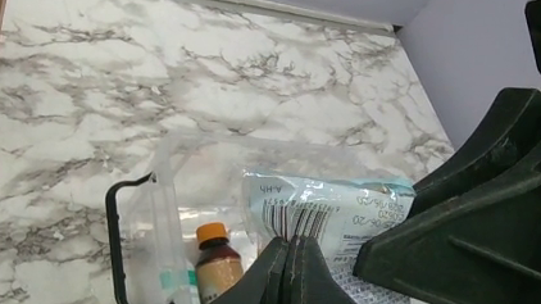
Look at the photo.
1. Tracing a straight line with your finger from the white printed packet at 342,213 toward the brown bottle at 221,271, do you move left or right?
left
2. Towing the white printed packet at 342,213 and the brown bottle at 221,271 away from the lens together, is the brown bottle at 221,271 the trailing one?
no
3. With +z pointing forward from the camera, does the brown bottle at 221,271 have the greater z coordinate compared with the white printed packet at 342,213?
yes
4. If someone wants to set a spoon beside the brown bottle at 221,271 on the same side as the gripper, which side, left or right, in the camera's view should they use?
right
